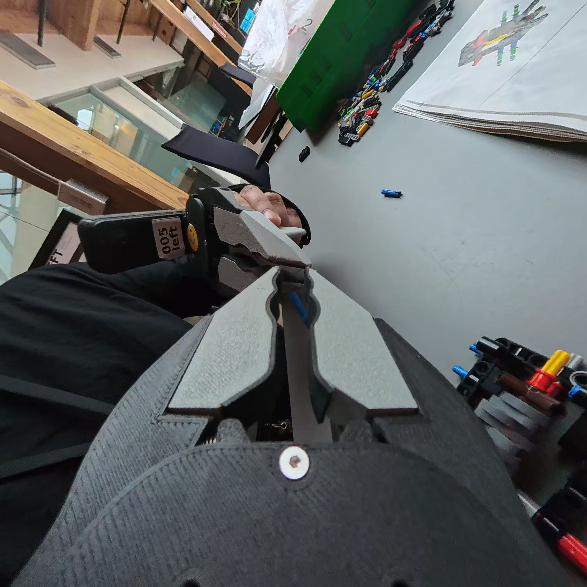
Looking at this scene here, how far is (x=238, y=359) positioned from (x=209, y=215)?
0.164m

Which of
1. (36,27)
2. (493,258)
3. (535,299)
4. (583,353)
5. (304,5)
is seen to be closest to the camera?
(583,353)

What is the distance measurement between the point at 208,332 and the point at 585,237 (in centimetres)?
19.1

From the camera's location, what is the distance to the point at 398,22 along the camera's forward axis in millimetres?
394

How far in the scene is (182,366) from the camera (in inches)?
2.95

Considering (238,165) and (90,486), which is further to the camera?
(238,165)

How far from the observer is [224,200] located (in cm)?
17.9

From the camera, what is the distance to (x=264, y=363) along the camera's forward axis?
0.250 feet

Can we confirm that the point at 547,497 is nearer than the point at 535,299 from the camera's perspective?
Yes

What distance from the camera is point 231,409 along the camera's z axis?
64 mm

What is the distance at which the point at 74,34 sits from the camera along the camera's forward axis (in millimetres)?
3531

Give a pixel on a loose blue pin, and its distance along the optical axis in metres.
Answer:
(391, 193), 0.250 metres

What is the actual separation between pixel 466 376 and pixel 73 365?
377mm

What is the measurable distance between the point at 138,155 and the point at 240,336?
17.275ft

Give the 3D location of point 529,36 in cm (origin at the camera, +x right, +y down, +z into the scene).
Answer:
(19.0, -20.6, 19.8)

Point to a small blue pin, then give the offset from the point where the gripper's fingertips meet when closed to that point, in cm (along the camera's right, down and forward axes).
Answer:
[299,307], offset (0.5, 2.6, 4.8)

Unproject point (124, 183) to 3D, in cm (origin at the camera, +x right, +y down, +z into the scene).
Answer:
(-54.8, -35.7, 79.9)

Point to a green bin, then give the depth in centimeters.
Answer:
(333, 57), 41.3 centimeters

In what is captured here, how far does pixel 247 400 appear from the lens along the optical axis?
6.7 cm

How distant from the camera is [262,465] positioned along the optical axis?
49 millimetres
